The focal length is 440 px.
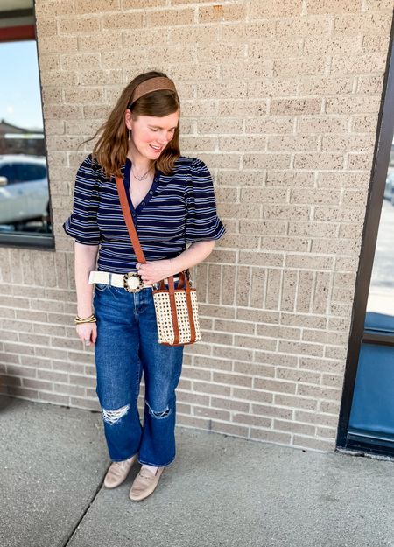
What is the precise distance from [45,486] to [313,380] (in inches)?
62.7

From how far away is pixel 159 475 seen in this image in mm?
2391

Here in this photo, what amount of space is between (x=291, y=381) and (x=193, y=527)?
95cm

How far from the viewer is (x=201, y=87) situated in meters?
2.29

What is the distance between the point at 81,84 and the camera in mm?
2457

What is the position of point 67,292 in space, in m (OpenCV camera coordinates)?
(-0.83, 0.12, 2.83)

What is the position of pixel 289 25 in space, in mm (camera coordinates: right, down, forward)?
(441, -1184, 2104)

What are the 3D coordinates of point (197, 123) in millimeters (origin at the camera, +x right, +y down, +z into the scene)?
(2, -797, 2344)

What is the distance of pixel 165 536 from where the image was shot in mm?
2047

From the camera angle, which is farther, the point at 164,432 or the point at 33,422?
the point at 33,422

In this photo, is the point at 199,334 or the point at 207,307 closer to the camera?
the point at 199,334

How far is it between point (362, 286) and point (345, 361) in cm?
45

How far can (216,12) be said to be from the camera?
7.13 feet

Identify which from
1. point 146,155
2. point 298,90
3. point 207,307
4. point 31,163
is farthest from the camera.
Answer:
point 31,163

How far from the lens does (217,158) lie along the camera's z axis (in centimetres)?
236

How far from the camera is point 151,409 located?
2.21 meters

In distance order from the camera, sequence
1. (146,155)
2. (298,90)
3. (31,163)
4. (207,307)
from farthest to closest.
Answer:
(31,163), (207,307), (298,90), (146,155)

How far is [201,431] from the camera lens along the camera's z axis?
2.83 metres

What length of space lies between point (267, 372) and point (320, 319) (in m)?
0.46

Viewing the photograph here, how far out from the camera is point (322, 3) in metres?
2.05

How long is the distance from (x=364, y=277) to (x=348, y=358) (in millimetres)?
482

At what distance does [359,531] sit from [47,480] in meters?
1.62
